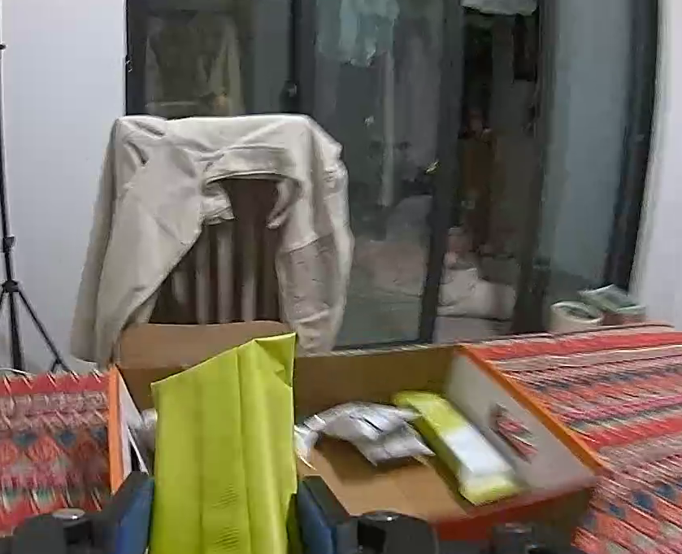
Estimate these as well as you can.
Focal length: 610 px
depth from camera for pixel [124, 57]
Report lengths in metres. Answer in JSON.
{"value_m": 1.66}

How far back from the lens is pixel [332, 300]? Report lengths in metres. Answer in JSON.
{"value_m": 1.34}

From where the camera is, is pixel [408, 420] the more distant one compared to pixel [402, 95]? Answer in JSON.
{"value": false}

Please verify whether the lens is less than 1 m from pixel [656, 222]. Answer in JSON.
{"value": false}

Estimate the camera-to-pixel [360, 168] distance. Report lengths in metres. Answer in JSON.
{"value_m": 2.51}

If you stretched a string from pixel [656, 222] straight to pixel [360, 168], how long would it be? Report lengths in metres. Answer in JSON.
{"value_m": 1.45}

